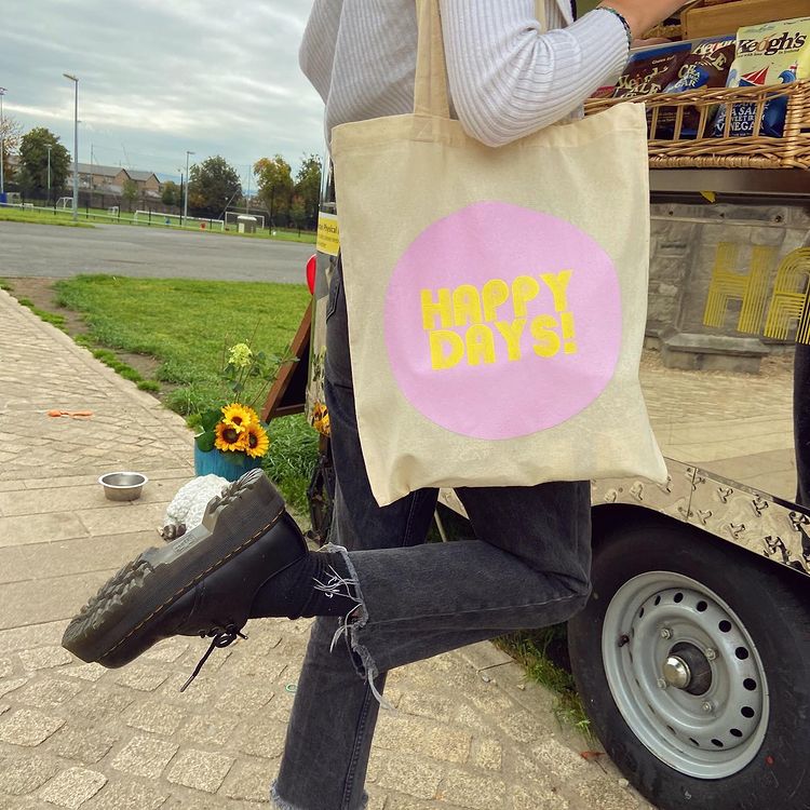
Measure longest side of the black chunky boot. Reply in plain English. The estimated length of the black chunky boot is 0.30 m.
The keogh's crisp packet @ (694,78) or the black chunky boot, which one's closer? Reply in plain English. Of the black chunky boot and the keogh's crisp packet @ (694,78), nearest the camera position is the black chunky boot.
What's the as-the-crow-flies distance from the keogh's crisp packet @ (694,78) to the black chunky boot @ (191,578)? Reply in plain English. The direct distance between the keogh's crisp packet @ (694,78) and the black chunky boot @ (191,578) works out to 0.98 m.
